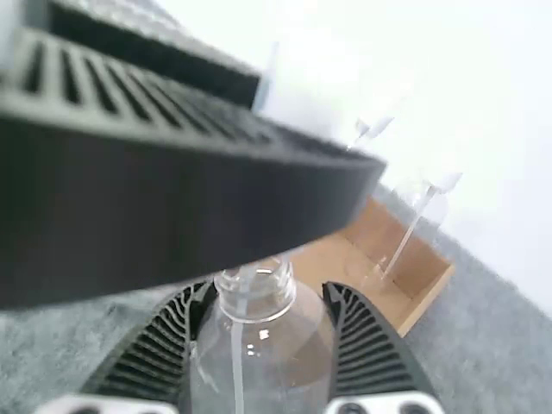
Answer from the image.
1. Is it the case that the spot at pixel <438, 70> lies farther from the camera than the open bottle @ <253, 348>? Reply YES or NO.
YES
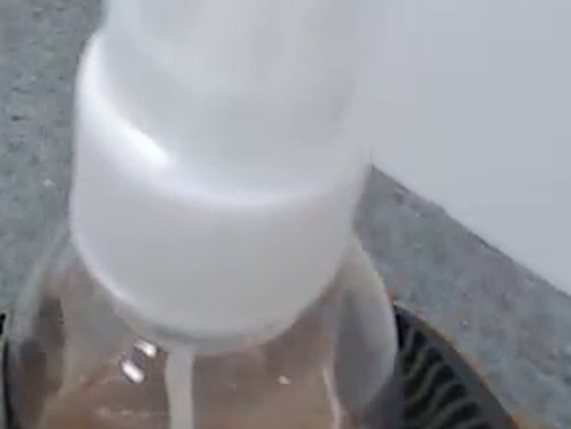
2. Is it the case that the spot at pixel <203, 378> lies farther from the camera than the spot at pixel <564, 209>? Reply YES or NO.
NO
